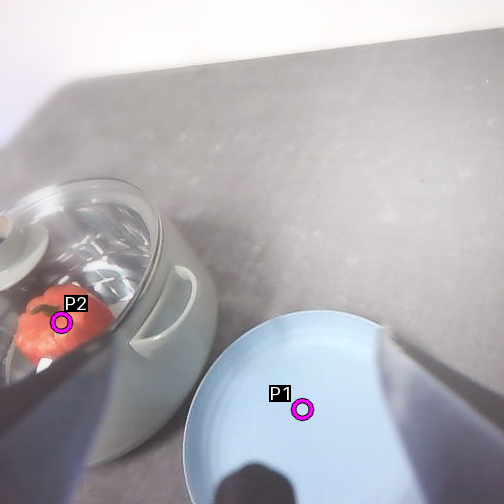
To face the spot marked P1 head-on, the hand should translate 45 millimetres right and 188 millimetres down.
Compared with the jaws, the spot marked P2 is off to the left.
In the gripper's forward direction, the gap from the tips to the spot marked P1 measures 198 millimetres.
